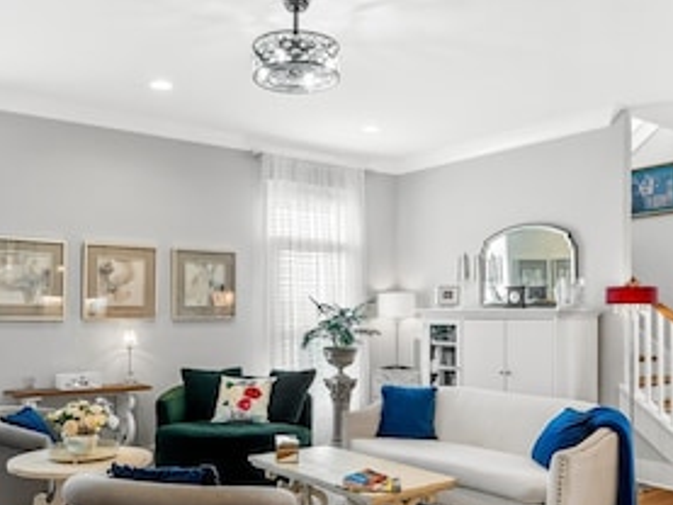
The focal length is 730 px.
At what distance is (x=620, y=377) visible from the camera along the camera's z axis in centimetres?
570

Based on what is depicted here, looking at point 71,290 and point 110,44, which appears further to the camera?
point 71,290

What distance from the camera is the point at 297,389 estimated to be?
5.72m

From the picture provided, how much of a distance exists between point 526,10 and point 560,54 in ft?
2.53

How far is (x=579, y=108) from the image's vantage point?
5.81 meters

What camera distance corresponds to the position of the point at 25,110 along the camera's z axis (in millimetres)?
5544

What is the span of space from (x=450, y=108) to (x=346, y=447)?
2.75 meters

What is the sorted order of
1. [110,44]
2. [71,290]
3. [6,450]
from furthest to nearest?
1. [71,290]
2. [110,44]
3. [6,450]

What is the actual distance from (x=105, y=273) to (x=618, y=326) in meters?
4.11

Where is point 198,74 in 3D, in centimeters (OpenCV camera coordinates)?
(-93, -118, 497)

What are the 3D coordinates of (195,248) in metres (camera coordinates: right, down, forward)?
(-1.23, -0.02, 6.34)

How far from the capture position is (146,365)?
236 inches

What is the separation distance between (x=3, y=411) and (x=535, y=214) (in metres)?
4.52

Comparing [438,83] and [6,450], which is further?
[438,83]

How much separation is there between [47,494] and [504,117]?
178 inches

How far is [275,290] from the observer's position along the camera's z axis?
6714mm

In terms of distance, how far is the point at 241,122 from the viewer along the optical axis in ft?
20.4

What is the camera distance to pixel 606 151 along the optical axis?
5.89 m

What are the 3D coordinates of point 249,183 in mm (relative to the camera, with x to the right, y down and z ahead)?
(-804, -612, 6713)

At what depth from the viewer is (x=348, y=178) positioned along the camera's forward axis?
7.37m

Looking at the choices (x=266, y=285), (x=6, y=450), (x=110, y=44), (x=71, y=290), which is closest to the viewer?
(x=6, y=450)

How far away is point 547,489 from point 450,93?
2938 mm

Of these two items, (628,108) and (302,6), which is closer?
(302,6)
